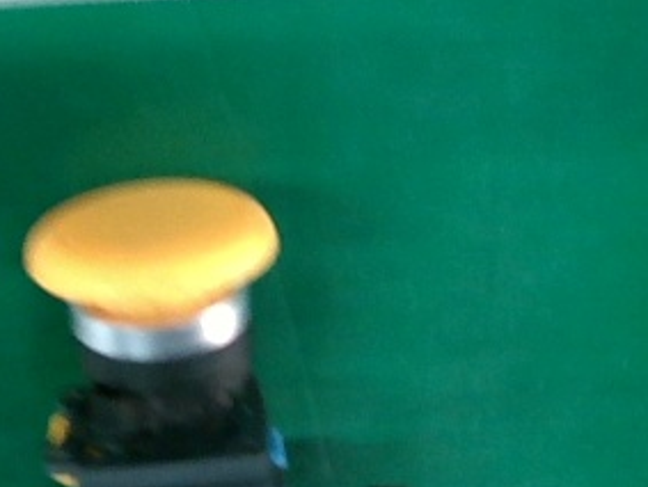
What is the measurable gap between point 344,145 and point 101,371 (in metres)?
0.056

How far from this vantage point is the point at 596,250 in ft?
0.552

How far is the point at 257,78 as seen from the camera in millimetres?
150

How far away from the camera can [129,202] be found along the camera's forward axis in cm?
14.9

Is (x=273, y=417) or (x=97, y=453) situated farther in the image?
(x=273, y=417)

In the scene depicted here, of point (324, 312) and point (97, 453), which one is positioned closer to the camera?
point (97, 453)

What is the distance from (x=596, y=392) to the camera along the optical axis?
0.581ft

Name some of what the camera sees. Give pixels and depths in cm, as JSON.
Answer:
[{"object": "yellow button", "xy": [156, 419], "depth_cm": 14.3}]

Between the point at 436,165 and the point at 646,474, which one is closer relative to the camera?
the point at 436,165

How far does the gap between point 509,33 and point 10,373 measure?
0.355 ft

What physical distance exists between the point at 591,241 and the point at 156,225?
0.079 metres

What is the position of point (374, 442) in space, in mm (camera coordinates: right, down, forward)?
(9, 38, 174)

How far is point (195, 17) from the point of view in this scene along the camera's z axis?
14.5cm

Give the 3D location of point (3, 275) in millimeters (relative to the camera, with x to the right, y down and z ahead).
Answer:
(-58, 6, 155)

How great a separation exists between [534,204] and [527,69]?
0.024 m

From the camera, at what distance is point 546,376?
0.174 metres

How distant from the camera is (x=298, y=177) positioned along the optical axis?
0.512 ft

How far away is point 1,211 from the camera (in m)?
0.151
